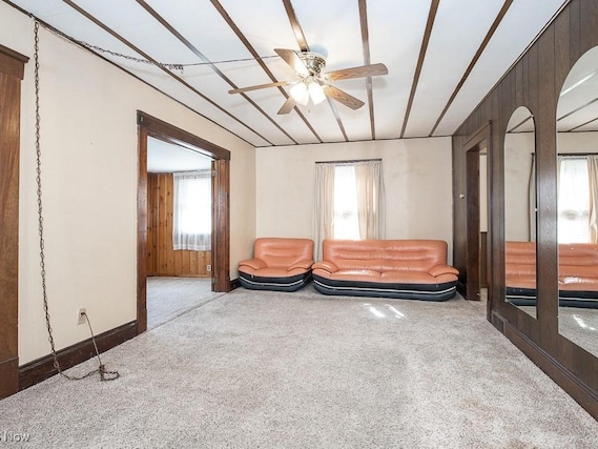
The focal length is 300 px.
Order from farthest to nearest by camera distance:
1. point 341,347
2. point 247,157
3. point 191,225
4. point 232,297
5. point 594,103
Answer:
point 191,225 → point 247,157 → point 232,297 → point 341,347 → point 594,103

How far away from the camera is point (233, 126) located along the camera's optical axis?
4.69 m

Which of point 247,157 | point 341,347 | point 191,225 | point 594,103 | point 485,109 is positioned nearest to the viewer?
point 594,103

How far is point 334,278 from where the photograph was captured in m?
4.62

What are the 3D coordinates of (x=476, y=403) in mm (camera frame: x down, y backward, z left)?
(1114, -1854, -1108)

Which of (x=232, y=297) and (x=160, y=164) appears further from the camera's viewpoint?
(x=160, y=164)

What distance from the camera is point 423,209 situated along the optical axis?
5.28m

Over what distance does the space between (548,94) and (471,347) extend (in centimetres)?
215

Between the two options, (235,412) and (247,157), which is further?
(247,157)

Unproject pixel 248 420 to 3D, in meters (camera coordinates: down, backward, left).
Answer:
(1.12, -1.74, 0.29)

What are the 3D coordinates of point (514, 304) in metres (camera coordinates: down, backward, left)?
(0.75, -2.78, -2.02)

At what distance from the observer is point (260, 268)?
17.1ft

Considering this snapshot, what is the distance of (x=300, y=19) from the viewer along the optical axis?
7.01 feet

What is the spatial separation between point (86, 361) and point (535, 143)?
4033mm

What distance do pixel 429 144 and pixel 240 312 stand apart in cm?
417

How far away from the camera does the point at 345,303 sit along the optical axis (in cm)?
426

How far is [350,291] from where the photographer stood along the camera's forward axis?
15.0 feet

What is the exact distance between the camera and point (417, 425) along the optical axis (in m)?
1.66

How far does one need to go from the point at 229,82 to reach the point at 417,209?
12.3 feet

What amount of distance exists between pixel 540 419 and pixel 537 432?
6.2 inches

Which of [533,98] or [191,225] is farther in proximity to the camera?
[191,225]

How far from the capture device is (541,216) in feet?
7.51

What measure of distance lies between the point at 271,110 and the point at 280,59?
1.33 meters
